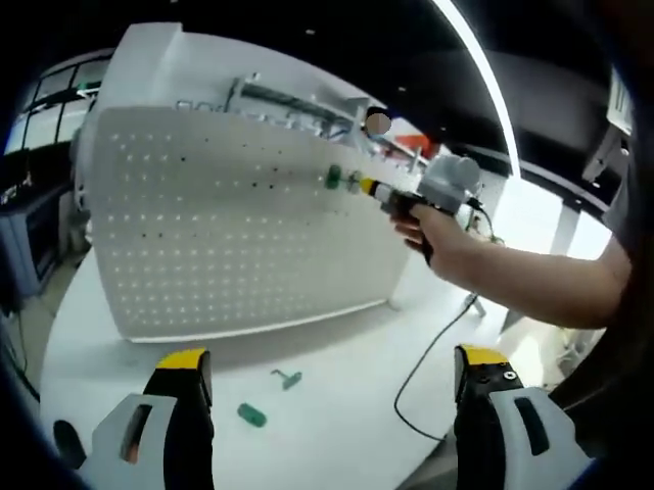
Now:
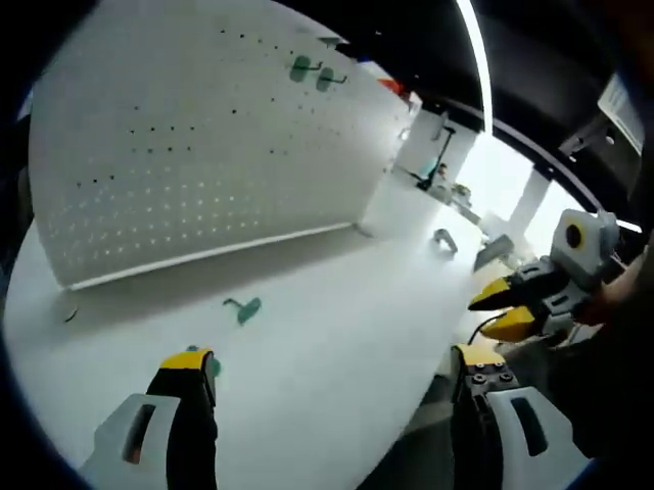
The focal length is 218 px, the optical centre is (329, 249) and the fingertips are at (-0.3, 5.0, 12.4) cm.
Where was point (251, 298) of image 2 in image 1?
[295, 372]
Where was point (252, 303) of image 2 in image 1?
[295, 375]
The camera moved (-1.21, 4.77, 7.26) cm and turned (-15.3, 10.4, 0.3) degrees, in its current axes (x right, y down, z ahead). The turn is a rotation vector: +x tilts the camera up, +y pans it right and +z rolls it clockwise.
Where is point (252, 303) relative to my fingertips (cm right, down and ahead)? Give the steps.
In image 1: (295, 375)
Lens distortion: too large to triangulate
Depth by eye: about 26.4 cm
Right of the camera: about -9.9 cm
Down from the camera: about 7.0 cm
From the fingertips = (right, down, depth) - fingertips = (-9.9, 7.0, 26.4) - (-0.3, 5.0, 12.4) = (-9.6, 2.0, 14.0) cm
Is that point where the fingertips would close? no
